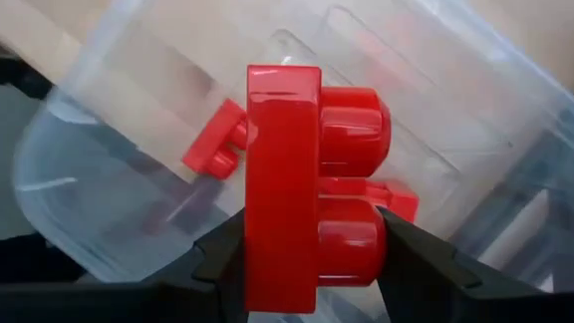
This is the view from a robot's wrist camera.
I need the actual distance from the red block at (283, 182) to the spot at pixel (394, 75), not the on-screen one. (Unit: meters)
0.226 m

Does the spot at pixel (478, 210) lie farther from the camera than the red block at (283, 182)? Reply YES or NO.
YES

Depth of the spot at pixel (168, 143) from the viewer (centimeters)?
29.4 cm

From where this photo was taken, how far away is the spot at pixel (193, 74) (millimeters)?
284 mm

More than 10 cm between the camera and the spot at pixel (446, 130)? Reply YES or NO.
YES

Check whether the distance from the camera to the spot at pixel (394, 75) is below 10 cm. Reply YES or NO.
NO

